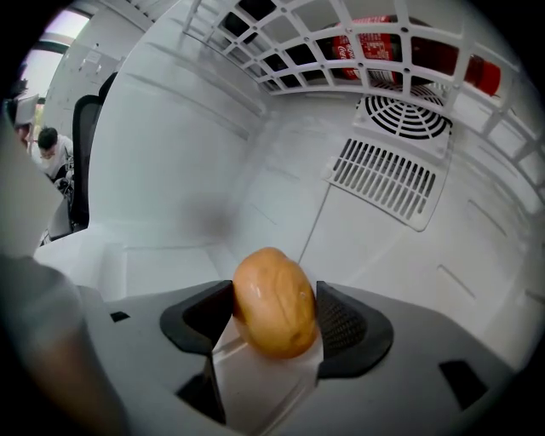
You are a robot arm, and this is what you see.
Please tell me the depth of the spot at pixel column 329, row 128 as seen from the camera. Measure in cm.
About 11.1 centimetres
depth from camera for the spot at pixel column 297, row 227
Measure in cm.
About 13.0 centimetres
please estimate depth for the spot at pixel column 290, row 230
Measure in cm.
About 13.5 centimetres
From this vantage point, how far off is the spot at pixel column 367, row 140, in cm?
About 8.9 centimetres
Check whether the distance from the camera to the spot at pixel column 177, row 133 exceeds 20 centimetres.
No
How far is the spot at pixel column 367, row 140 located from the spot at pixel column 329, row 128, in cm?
About 4.2 centimetres
